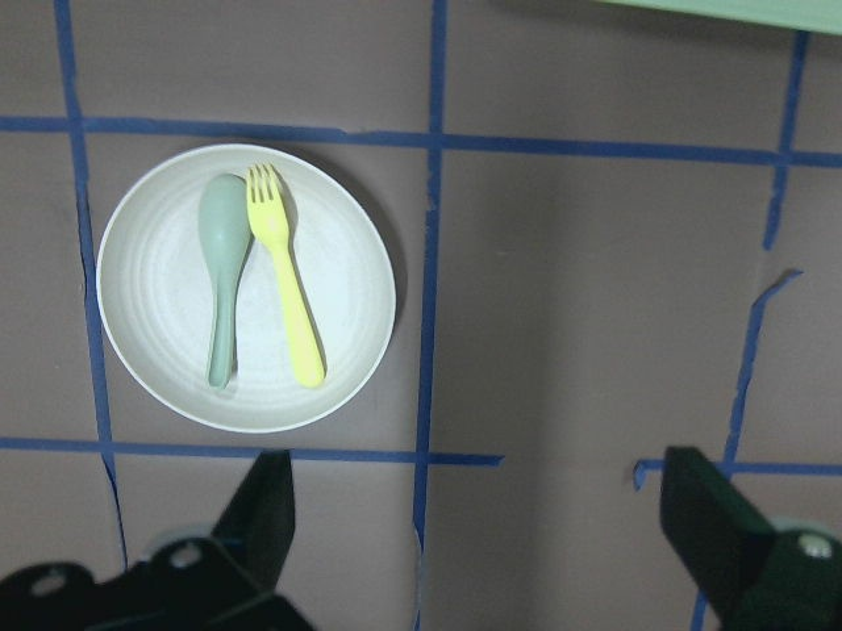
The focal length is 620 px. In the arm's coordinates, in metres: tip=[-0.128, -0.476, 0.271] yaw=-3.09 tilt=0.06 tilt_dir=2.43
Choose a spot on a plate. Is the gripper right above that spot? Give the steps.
Plate: pixel (153, 283)
Going straight down, the gripper lands at: (439, 269)
Error right in the image: about -0.204 m
Error up in the image: about -0.005 m
Image right, in the arm's axes = (cos(yaw), sin(yaw)) = (cos(-3.09), sin(-3.09)) = (-0.999, -0.052)
Image up, in the arm's axes = (-sin(yaw), cos(yaw)) = (0.052, -0.999)
Move = error right * image right + error up * image up = -0.204 * (-0.999, -0.052) + (-0.005) * (0.052, -0.999) = (0.204, 0.016) m
Goal = tip + move = (-0.128, -0.476) + (0.204, 0.016) = (0.076, -0.460) m
Length of the move = sqrt(0.204^2 + 0.016^2) = 0.205 m
Lined up (within 0.02 m)? 0.205 >= 0.02, so no
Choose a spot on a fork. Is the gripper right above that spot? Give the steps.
Fork: pixel (267, 213)
Going straight down, the gripper lands at: (439, 269)
Error right in the image: about -0.114 m
Error up in the image: about 0.044 m
Image right, in the arm's axes = (cos(yaw), sin(yaw)) = (cos(-3.09), sin(-3.09)) = (-0.999, -0.052)
Image up, in the arm's axes = (-sin(yaw), cos(yaw)) = (0.052, -0.999)
Move = error right * image right + error up * image up = -0.114 * (-0.999, -0.052) + 0.044 * (0.052, -0.999) = (0.116, -0.038) m
Goal = tip + move = (-0.128, -0.476) + (0.116, -0.038) = (-0.012, -0.514) m
Length of the move = sqrt(0.116^2 + (-0.038)^2) = 0.122 m
Lined up (within 0.02 m)? 0.122 >= 0.02, so no
